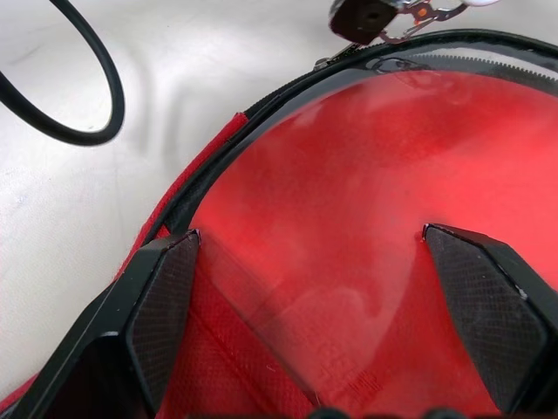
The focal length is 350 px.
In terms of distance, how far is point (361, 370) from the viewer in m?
0.087

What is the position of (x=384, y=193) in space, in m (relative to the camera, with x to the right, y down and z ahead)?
(0.035, -0.005, 0.110)

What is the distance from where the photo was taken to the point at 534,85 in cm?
12.5

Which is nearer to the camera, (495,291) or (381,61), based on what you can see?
(495,291)

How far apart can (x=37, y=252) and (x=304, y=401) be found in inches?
4.07

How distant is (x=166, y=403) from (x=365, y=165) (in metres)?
0.089

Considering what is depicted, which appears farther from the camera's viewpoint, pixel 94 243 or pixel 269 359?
pixel 94 243

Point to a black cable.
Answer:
(116, 92)

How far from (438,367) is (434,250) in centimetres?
3.0

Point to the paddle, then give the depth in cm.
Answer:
[366, 218], 10.6 cm

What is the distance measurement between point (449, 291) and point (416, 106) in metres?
0.068

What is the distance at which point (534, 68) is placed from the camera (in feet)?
0.423

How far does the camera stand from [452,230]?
0.089m

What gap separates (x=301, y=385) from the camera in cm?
8.4

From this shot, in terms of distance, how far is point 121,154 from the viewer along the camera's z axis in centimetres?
14.0

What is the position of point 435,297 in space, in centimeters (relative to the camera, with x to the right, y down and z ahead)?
(4.5, 2.5, 9.5)

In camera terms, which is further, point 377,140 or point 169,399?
point 377,140

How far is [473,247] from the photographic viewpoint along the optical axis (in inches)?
3.04

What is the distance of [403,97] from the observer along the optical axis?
12.4cm
